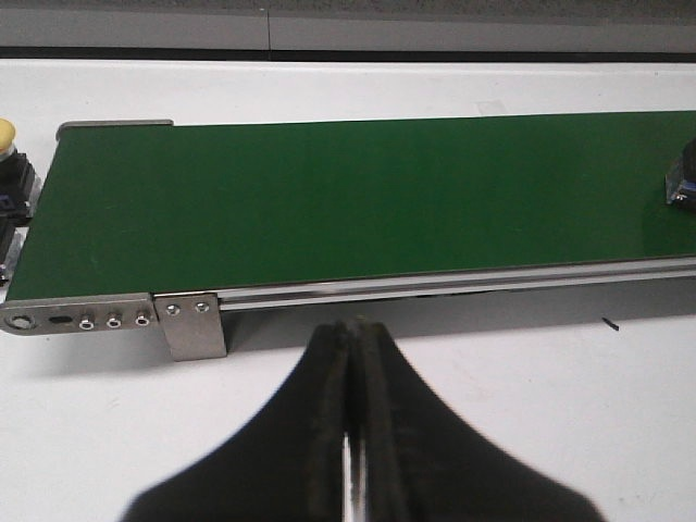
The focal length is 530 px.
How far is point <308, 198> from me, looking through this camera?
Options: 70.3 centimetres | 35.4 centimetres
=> 35.4 centimetres
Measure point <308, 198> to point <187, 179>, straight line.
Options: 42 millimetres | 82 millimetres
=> 82 millimetres
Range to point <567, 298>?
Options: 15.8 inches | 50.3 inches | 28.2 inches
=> 15.8 inches
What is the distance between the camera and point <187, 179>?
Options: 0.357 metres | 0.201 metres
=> 0.357 metres
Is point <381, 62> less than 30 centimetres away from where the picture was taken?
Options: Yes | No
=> No
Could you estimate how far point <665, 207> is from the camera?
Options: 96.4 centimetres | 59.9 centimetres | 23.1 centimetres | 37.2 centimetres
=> 37.2 centimetres
